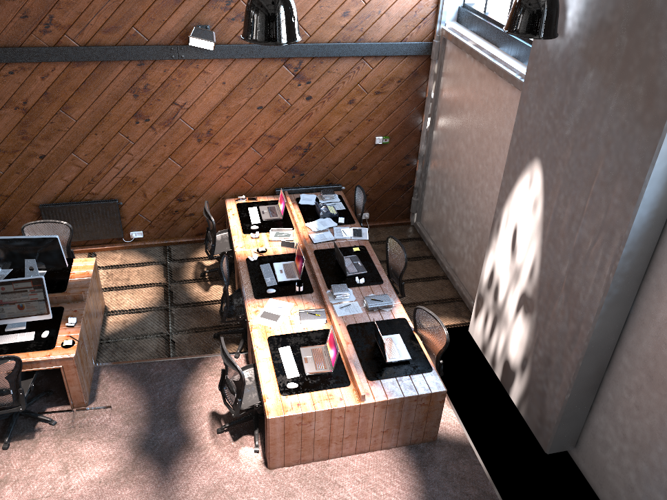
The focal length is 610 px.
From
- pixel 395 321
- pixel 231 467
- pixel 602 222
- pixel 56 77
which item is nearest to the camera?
pixel 602 222

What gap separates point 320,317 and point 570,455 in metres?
2.93

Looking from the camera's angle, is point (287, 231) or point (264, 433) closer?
point (264, 433)

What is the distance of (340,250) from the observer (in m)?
7.81

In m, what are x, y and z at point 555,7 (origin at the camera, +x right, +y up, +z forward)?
(1.74, 1.90, 4.75)

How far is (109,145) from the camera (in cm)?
809

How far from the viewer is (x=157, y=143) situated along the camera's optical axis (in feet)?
27.0

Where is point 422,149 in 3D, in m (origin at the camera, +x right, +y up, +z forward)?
(1.33, 1.50, 9.16)

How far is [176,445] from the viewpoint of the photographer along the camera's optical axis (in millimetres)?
6086

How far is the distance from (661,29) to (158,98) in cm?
588

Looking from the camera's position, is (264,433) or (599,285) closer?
(599,285)

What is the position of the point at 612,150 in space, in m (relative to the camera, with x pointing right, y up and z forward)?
(2.16, 0.77, 4.70)

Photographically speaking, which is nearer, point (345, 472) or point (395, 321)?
point (345, 472)

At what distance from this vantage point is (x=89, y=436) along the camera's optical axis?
612 centimetres

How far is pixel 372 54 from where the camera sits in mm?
8192

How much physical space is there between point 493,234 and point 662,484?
2865mm

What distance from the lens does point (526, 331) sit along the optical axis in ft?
20.3

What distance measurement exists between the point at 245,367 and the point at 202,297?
204cm

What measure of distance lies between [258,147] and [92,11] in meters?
2.63

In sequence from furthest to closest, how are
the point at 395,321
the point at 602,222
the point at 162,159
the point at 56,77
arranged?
the point at 162,159
the point at 56,77
the point at 395,321
the point at 602,222

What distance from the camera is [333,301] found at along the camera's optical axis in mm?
6924

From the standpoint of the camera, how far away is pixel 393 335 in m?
6.42

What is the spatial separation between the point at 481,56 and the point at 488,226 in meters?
2.03
